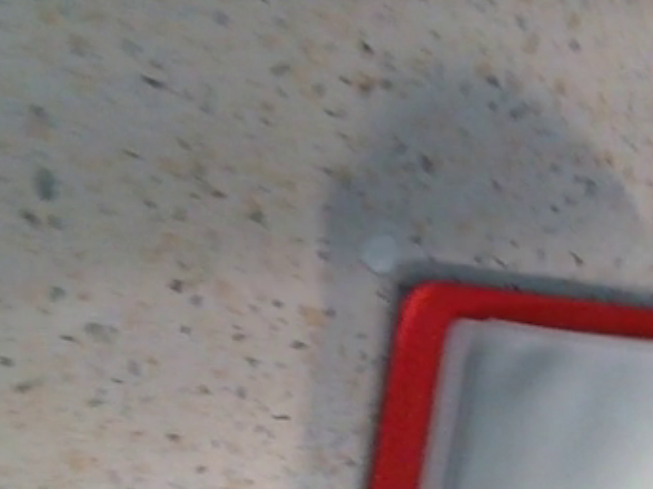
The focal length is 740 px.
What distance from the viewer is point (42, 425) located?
139mm

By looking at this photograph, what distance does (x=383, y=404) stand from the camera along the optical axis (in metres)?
0.149

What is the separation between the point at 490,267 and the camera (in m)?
0.153

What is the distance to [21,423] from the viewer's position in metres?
0.139

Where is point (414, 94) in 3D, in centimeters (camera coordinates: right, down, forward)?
(1.7, -2.9, 14.6)

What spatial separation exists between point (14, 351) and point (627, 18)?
0.137m

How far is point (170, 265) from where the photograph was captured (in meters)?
0.141

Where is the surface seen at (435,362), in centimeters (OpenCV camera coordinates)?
(2.2, 2.4, 14.7)

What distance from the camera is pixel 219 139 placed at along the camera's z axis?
14.0 cm

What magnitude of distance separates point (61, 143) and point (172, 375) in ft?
0.155

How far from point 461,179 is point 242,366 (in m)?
0.057

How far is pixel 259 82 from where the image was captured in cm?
14.1

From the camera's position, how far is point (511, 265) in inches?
6.05

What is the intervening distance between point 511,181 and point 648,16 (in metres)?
0.045

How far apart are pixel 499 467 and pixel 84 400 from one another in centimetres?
8.3

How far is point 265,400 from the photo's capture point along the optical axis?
147mm

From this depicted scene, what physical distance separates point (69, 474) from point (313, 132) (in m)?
0.081

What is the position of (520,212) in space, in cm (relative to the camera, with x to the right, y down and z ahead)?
(4.0, -0.7, 15.3)
